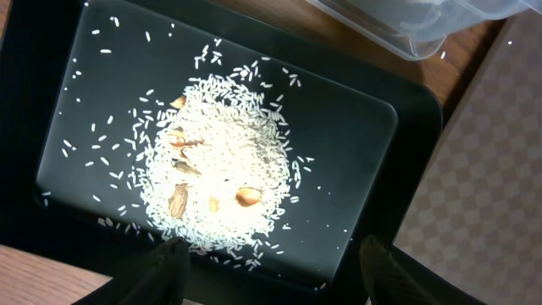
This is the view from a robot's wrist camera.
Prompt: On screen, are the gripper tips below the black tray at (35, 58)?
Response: yes

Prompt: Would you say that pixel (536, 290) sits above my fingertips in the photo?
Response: no

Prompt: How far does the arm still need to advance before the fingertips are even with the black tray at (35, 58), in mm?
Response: 115 millimetres

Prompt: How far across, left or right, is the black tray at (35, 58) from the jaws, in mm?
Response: 154 millimetres left

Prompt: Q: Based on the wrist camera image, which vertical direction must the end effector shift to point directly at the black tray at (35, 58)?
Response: up

